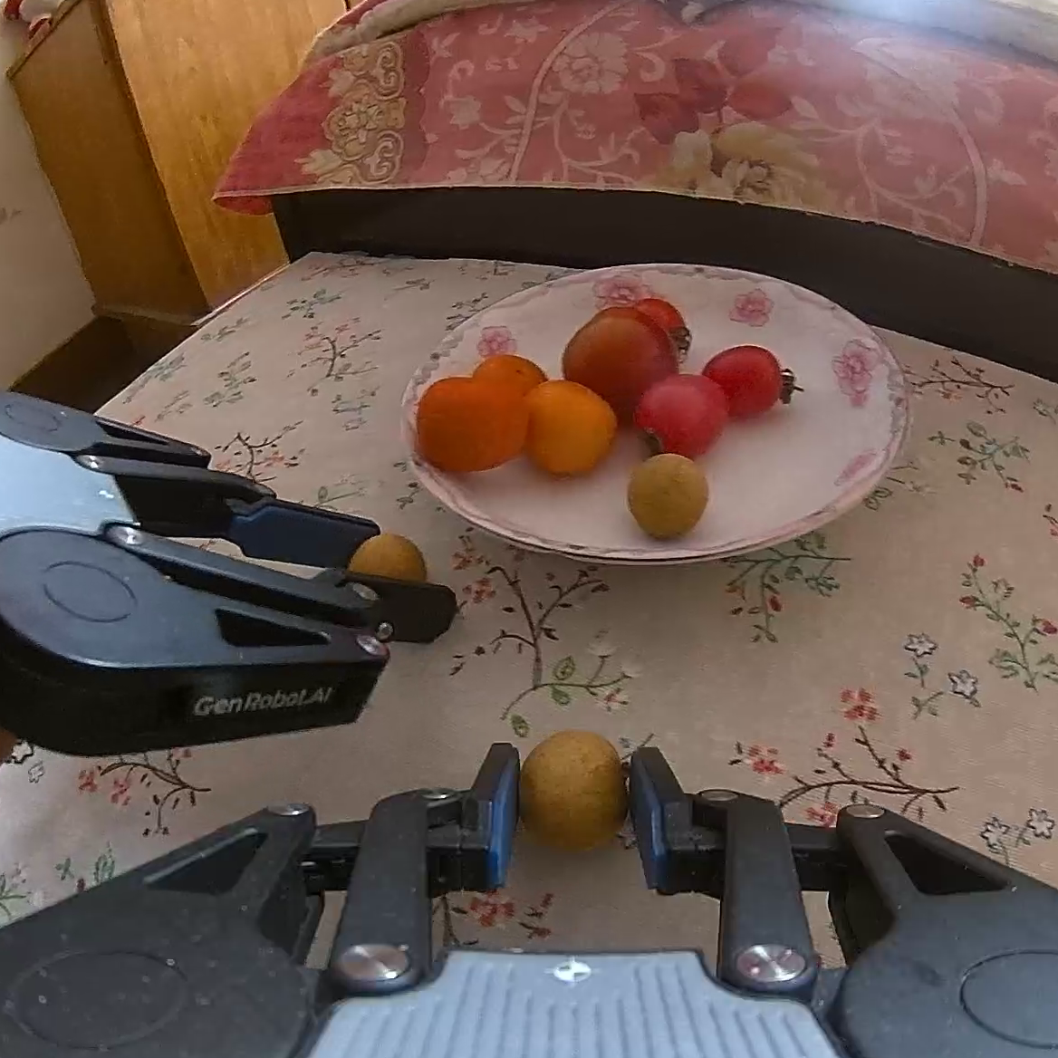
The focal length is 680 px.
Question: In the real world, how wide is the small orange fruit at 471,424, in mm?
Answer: 37

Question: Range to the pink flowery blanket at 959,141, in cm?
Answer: 20.6

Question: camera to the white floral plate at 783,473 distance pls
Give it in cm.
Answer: 22.2

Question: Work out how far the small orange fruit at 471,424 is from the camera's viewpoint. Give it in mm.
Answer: 206

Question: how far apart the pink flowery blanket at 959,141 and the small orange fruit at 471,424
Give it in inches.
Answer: 9.8

